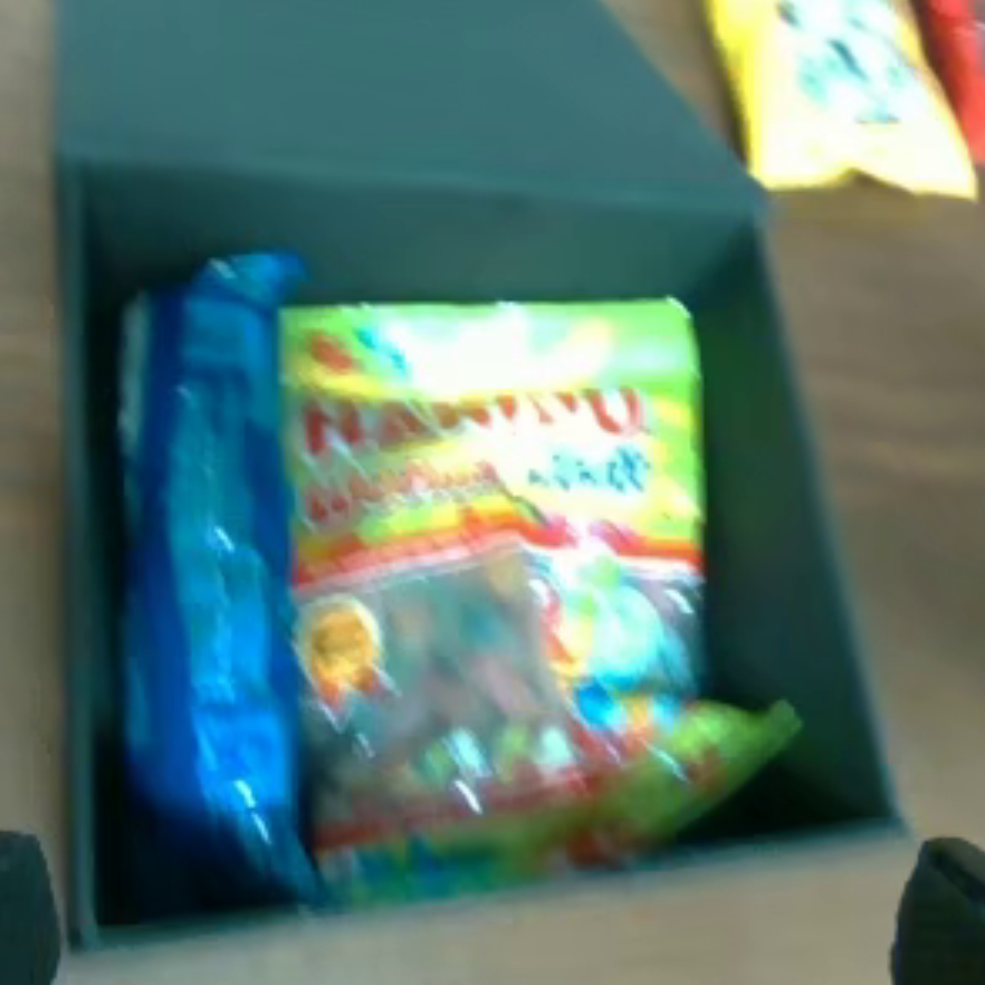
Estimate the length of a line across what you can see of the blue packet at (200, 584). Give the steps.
Real size ≈ 3.9 cm
Opposite edges: (127, 586), (285, 582)
Size in the image = √((285 - 127)² + (586 - 582)²) = 158 px
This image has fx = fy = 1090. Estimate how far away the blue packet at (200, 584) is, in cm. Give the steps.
Distance from the camera = focal length × real size / size in the image = 1090 × 3.9 / 158 = 26.9 cm
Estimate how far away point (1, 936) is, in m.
0.086
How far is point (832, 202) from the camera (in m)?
0.451
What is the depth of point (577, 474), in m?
0.336
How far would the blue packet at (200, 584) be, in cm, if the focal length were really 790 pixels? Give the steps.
Distance from the camera = focal length × real size / size in the image = 790 × 3.9 / 158 = 19.5 cm
